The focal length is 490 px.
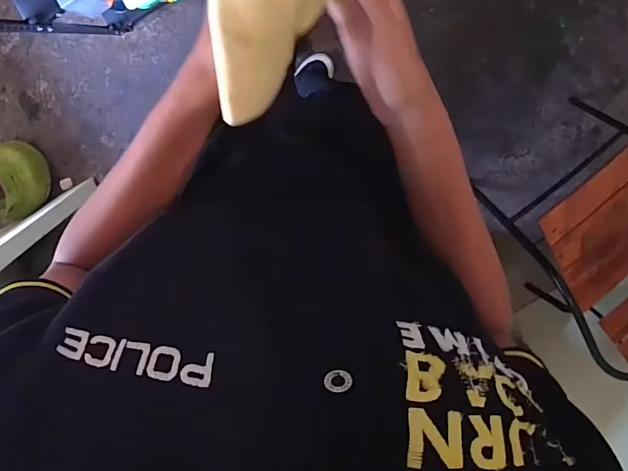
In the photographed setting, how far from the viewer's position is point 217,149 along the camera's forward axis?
455 mm

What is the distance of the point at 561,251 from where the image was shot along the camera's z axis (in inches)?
48.84

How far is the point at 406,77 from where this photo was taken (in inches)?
12.99

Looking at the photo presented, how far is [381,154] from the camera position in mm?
465

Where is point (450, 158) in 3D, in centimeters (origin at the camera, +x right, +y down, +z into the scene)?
(10.9, -5.8, 37.6)

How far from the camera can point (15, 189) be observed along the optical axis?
4.206 feet

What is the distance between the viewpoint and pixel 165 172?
1.199ft

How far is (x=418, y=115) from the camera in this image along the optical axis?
354 mm

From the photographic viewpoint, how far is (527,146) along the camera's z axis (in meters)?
1.548

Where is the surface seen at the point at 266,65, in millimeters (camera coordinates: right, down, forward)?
(-30, -110, 303)

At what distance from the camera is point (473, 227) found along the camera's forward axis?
40.4 centimetres

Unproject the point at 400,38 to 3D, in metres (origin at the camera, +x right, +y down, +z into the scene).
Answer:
(0.063, -0.133, 0.316)
